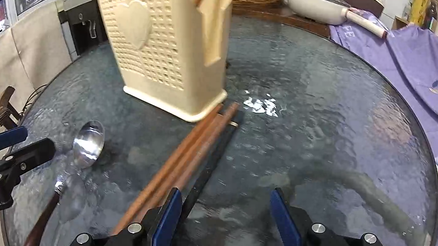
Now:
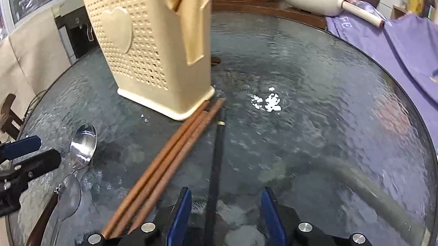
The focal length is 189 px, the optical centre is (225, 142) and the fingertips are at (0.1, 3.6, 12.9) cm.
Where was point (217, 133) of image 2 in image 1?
[232, 137]
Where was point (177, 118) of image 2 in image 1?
[188, 120]
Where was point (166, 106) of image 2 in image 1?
[177, 106]
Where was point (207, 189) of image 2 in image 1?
[222, 193]
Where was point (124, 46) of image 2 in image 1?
[137, 42]
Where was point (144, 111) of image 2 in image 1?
[154, 111]
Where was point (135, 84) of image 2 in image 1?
[145, 82]
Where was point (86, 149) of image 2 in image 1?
[92, 147]
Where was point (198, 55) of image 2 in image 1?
[215, 57]
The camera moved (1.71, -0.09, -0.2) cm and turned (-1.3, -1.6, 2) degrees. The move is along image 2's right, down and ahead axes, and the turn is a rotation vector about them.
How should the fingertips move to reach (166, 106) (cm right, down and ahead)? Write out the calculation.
Match in image 1: (177, 106)
Lens distortion: too large to triangulate
Depth by eye ≈ 18.7 cm
Right of the camera ≈ -6.2 cm
Down from the camera ≈ -3.8 cm
From the fingertips = (right, down, depth) − fingertips = (-6.2, -3.8, 18.7) − (0.1, 3.6, 12.9) = (-6.3, -7.4, 5.8) cm
Between the fingers? no
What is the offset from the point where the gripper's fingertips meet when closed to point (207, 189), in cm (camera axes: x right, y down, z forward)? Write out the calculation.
Match in image 1: (222, 193)
Lens distortion: small
Corrected for the turn = (222, 193) rotated by (1.3, 1.6, -2) degrees = (229, 188)
Disparity in x = 229 − 207 = 22 px
Pixels from centre = 229 − 225 = 4 px
Depth = (focal length × move right − pixels from centre × move ahead) / disparity = (189 × 1.71 − 4 × (-0.2)) / 22 = (323.19 − (-0.8)) / 22 = 323.99 / 22 = 14.7 cm
Right of the camera = (x − centre x) × depth / focal length = (207 − 225) × 14.7 / 189 = -1.4 cm
Down from the camera = (y − centre y) × depth / focal length = (189 − 142) × 14.7 / 189 = 3.7 cm
From the fingertips = (right, down, depth) − fingertips = (-1.4, 3.7, 14.7) − (0.1, 3.6, 12.9) = (-1.5, 0.1, 1.8) cm
Between the fingers? no
